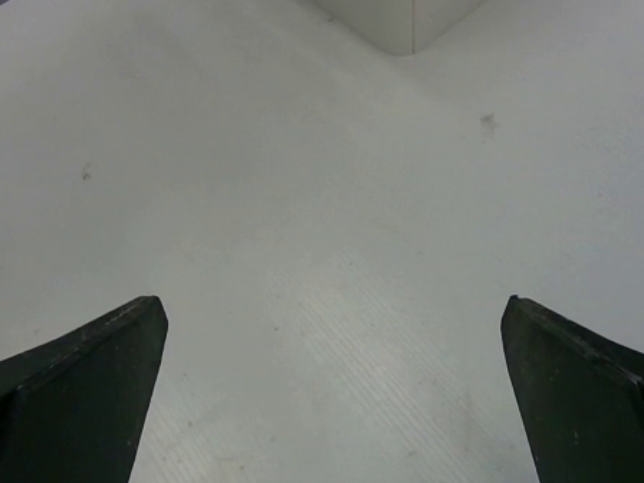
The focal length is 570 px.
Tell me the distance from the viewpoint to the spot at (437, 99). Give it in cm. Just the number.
49.0
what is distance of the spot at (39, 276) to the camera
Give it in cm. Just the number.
46.6
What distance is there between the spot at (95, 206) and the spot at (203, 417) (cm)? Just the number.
21.1
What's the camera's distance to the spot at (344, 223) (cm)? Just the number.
44.9
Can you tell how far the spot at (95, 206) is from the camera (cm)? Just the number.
49.0
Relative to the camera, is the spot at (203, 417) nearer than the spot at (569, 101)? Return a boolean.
true
